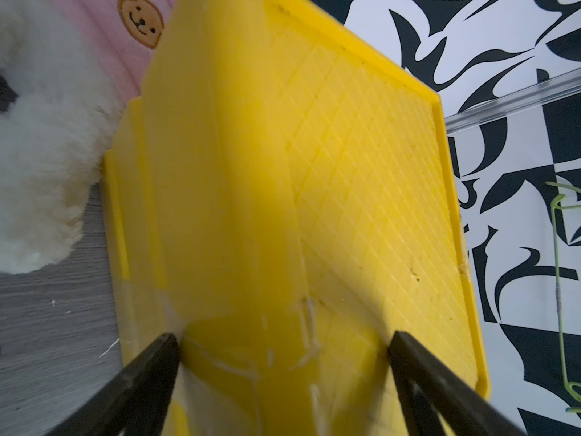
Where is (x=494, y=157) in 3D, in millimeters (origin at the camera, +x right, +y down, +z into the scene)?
(505, -141, 627)

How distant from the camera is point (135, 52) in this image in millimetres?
165

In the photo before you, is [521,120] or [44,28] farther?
[521,120]

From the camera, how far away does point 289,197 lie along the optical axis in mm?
68

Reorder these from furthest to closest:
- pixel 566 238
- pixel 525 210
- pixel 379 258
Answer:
pixel 525 210
pixel 566 238
pixel 379 258

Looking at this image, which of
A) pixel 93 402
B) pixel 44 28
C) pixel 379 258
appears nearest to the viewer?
pixel 93 402

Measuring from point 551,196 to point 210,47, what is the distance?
0.768m

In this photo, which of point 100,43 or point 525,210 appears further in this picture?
point 525,210

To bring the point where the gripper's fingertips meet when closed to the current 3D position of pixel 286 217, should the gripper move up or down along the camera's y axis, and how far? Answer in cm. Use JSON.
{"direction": "up", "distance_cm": 4.7}

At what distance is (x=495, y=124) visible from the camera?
629mm

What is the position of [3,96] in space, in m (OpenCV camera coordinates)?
(-0.216, -0.085, 0.170)

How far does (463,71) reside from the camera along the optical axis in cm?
49.8

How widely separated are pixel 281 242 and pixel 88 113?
178mm

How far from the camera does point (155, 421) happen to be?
0.083 metres

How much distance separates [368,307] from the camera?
0.092 metres

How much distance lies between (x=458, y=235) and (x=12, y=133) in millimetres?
287

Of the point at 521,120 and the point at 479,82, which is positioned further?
the point at 521,120

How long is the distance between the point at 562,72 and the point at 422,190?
67.8 cm

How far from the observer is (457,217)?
0.177 m

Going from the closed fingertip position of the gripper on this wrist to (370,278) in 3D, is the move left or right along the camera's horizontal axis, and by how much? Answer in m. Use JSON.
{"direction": "right", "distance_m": 0.035}

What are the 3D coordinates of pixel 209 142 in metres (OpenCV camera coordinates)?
(-0.023, -0.020, 0.068)

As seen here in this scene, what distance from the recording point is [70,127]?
14.9 centimetres

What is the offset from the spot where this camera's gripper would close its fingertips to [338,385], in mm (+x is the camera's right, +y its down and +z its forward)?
(19, 0, -21)

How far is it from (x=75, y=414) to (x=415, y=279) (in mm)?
133

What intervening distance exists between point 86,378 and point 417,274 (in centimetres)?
25.7

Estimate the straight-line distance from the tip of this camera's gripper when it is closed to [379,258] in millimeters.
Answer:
52

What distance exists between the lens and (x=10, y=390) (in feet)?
0.541
